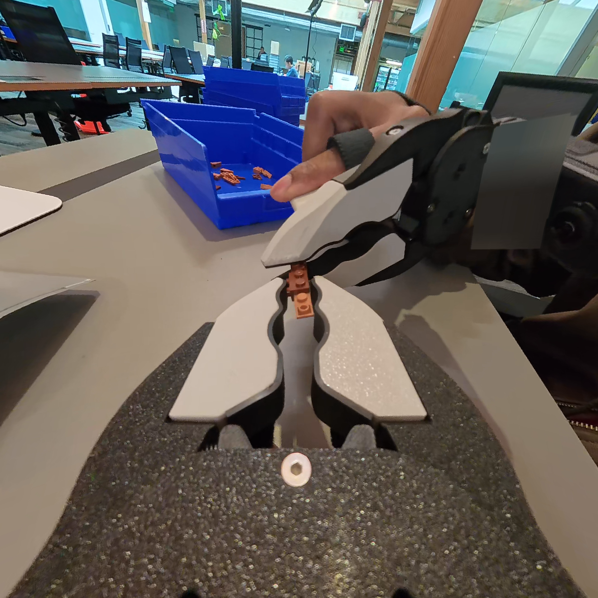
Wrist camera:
Going straight from the surface at <492, 262> to the surface at <86, 449> covers 0.479 m.
The range from the camera to the surface at <534, 46> is 2.864 m.
Of the surface at <34, 10> and the surface at <330, 216>, the shallower in depth is the surface at <330, 216>.
Comparing the surface at <333, 132> and the surface at <291, 163>, the more distant object is the surface at <291, 163>.
